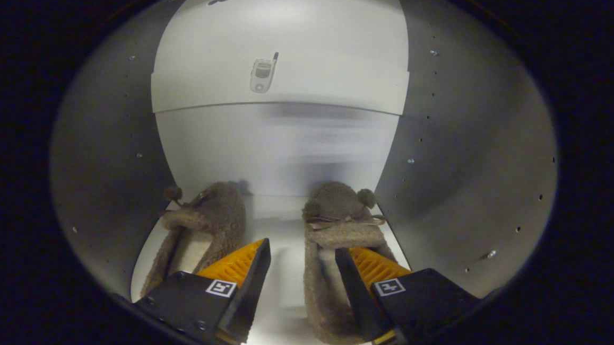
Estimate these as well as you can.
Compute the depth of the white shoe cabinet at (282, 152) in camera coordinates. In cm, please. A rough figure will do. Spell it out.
twenty-two centimetres
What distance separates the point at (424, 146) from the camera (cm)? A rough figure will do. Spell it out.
fifteen centimetres
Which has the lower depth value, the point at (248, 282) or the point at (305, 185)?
the point at (248, 282)
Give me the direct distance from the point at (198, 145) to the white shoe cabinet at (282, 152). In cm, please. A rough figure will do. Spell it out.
twelve centimetres
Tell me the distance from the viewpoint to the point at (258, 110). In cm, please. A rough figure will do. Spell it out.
nineteen centimetres
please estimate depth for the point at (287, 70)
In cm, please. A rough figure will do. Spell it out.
sixteen centimetres
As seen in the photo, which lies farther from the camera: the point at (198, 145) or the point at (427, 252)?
the point at (198, 145)
